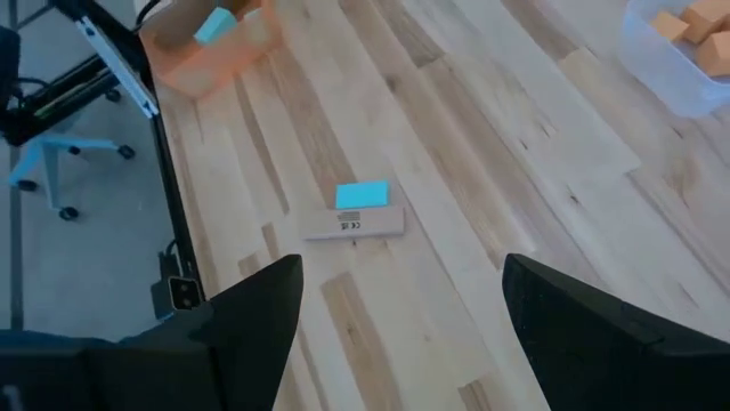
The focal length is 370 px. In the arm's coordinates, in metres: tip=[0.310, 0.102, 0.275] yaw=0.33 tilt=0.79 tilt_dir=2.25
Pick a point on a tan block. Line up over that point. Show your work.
Tan block: pixel (705, 21)
Where the gripper would land: (475, 328)
Offset right in the image ≈ 0.247 m
Offset up in the image ≈ 0.276 m
Image right, in the arm's axes = (cos(yaw), sin(yaw)) = (cos(0.33), sin(0.33)) = (0.946, 0.324)
Image up, in the arm's axes = (-sin(yaw), cos(yaw)) = (-0.324, 0.946)
Move = offset right × image right + offset up × image up = 0.247 × (0.946, 0.324) + 0.276 × (-0.324, 0.946) = (0.144, 0.341) m
Goal = tip + move = (0.310, 0.102) + (0.144, 0.341) = (0.454, 0.443) m
Distance to move = √(0.144² + 0.341²) = 0.370 m
Lined up before moving (within 0.02 m)? 0.370 ≥ 0.02, so no
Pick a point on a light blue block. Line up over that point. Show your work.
Light blue block: pixel (358, 194)
Where the gripper would land: (475, 328)
Offset right in the image ≈ -0.113 m
Offset up in the image ≈ 0.148 m
Image right, in the arm's axes = (cos(yaw), sin(yaw)) = (cos(0.33), sin(0.33)) = (0.946, 0.324)
Image up, in the arm's axes = (-sin(yaw), cos(yaw)) = (-0.324, 0.946)
Move = offset right × image right + offset up × image up = -0.113 × (0.946, 0.324) + 0.148 × (-0.324, 0.946) = (-0.155, 0.103) m
Goal = tip + move = (0.310, 0.102) + (-0.155, 0.103) = (0.155, 0.205) m
Distance to move = √((-0.155)² + 0.103²) = 0.186 m
Lined up before moving (within 0.02 m)? 0.186 ≥ 0.02, so no
